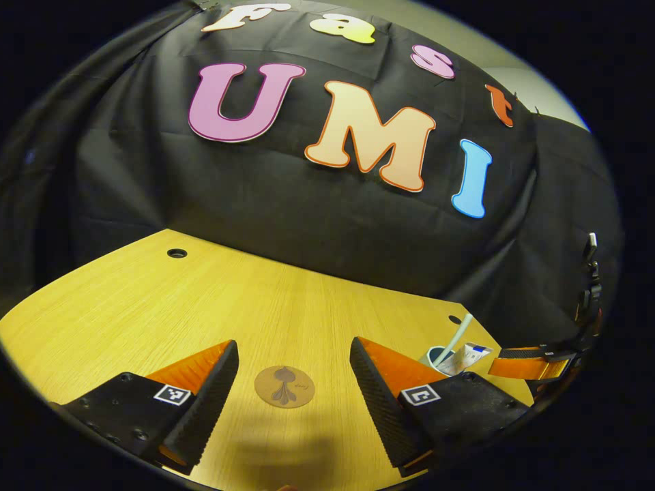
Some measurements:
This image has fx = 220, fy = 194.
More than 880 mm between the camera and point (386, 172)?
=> No.
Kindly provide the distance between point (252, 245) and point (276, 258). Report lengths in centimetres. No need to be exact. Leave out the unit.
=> 8
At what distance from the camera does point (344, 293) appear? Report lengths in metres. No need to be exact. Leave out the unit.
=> 0.57
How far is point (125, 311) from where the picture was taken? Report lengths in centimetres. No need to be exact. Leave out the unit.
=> 22
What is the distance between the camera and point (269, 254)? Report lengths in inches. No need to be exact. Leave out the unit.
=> 24
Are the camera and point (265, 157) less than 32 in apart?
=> Yes.
